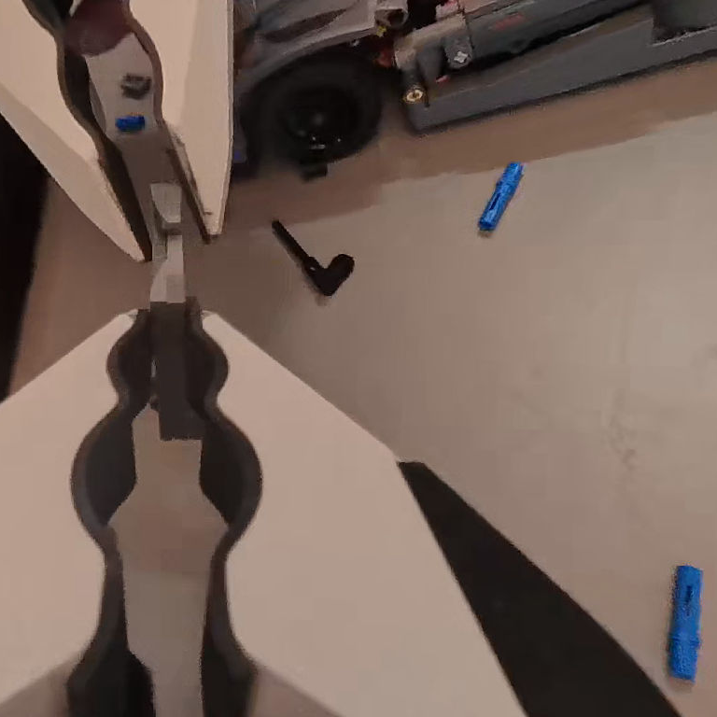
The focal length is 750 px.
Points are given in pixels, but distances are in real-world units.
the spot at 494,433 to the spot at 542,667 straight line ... 147 mm.
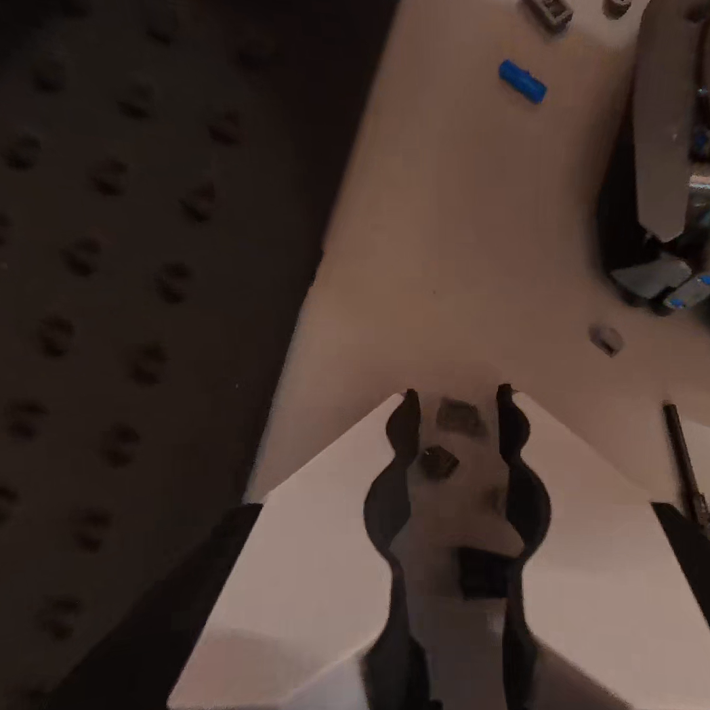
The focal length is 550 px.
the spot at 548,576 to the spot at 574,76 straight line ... 164 mm.
